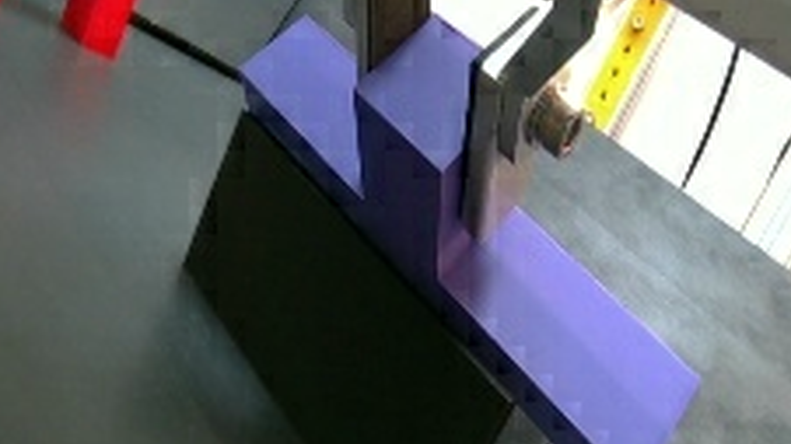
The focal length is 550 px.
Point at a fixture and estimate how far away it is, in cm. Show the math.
Position in the image: (330, 375)
Edges: (274, 396), (411, 287)
Apparent span = sqrt((411 - 274)**2 + (396 - 287)**2) = 175 px
Real span ~ 5.4 cm
Depth = focal length * real span / apparent span = 550 * 5.4 / 175 = 17.0 cm
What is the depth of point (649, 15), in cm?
52.8
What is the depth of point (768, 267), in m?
0.41
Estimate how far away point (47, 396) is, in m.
0.12
